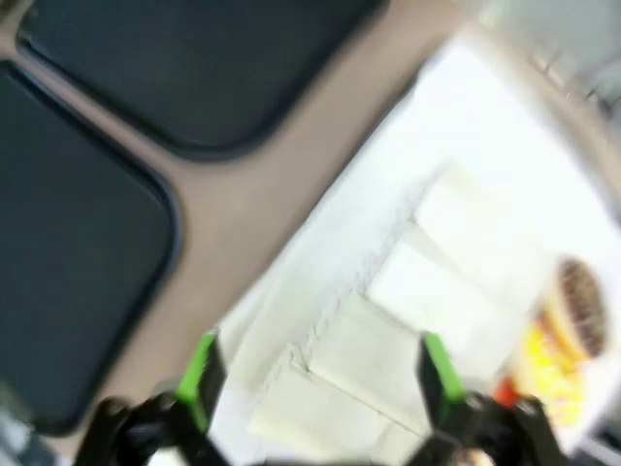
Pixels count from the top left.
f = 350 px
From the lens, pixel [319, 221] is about 19 cm away.
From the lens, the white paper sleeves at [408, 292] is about 18 cm away.
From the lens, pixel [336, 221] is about 19 cm away.
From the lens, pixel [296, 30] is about 18 cm away.
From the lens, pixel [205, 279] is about 19 cm away.
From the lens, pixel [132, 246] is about 18 cm away.
